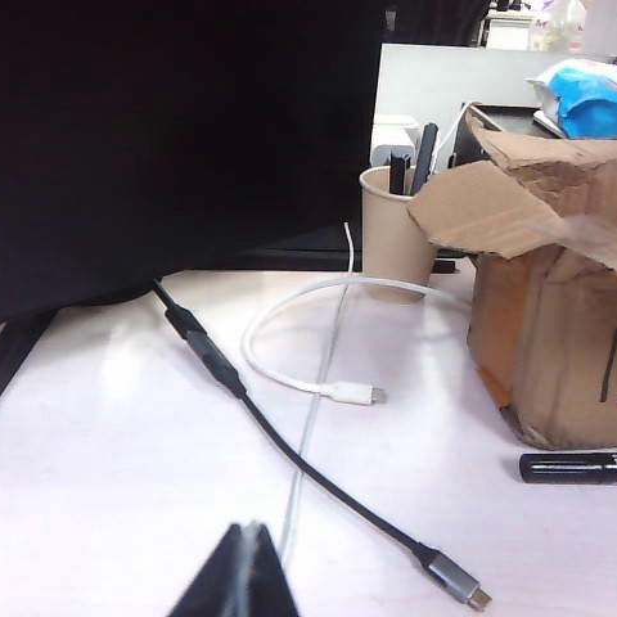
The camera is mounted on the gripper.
[request] For the next grasp on the paper box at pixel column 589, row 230, shift left or shift right?
[reply] The paper box? right.
[request] If I wanted my jaws lined up with the black marker pen at pixel column 581, row 468, how far would I slide sideways?
[reply] Maybe 14.9 centimeters right.
[request] If we only count the gripper's forward direction, how far is the black marker pen at pixel column 581, row 468 from the fingertips?
[reply] 16.2 centimeters forward.
[request] By how much should the gripper move forward to bring its tips level with the paper box?
[reply] 17.8 centimeters along the approach axis.
